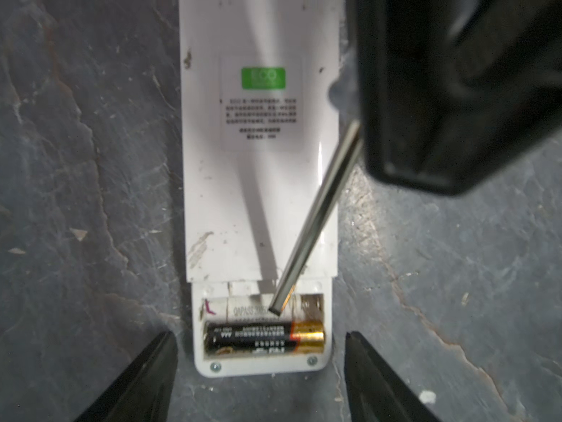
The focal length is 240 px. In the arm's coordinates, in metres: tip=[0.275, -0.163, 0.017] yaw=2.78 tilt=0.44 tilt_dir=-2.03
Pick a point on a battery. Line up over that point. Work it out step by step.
Battery: at (255, 337)
Spot straight below the gripper: (257, 348)
Offset right in the picture ≈ 0.000 m
Offset up in the picture ≈ 0.006 m
Picture right, in the arm's axes = (cos(yaw), sin(yaw)) = (cos(2.78), sin(2.78)) = (-0.935, 0.354)
Picture up, in the arm's axes = (-sin(yaw), cos(yaw)) = (-0.354, -0.935)
Move = offset right × picture right + offset up × picture up = 0.000 × (-0.935, 0.354) + 0.006 × (-0.354, -0.935) = (-0.002, -0.006) m
Goal = tip + move = (0.275, -0.163) + (-0.002, -0.006) = (0.273, -0.169) m
Length of the move = √((-0.002)² + (-0.006)²) = 0.006 m
Lined up to begin with (within 0.02 m)? 0.006 < 0.02, so yes
